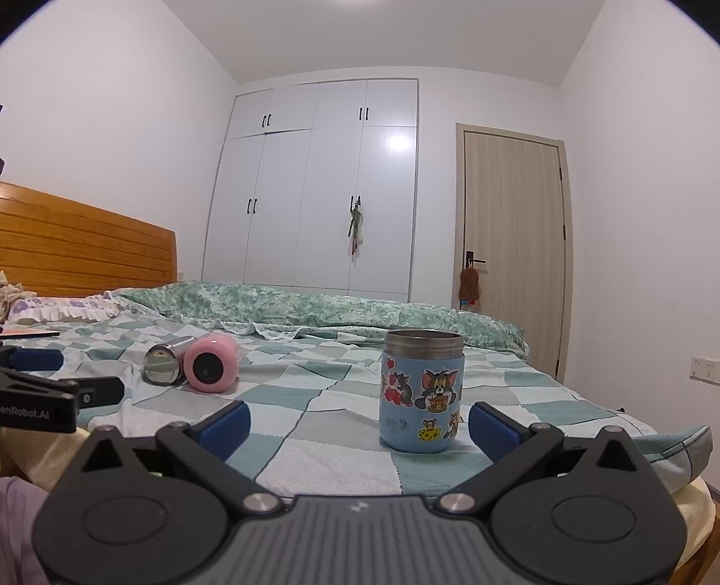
what is distance of the steel cup @ column 162, row 361 to the camera
(Unit: m) Reply in plain English.
Answer: The distance from the camera to the steel cup @ column 162, row 361 is 0.43 meters.
Out of the pink cup @ column 211, row 364 and point column 636, row 269, which one is the farther away? Reply in plain English.
Answer: Of the two, the pink cup @ column 211, row 364 and point column 636, row 269, the farther is point column 636, row 269.
Guess how far point column 541, row 276 is from the lens. (Unit: m) Reply in plain English.
Answer: Relative to the camera, point column 541, row 276 sits at a depth of 2.17 meters.
How far is point column 240, row 162 from me, looking through this camera in m? Reply in plain English.
Answer: The distance from the camera to point column 240, row 162 is 2.51 meters.
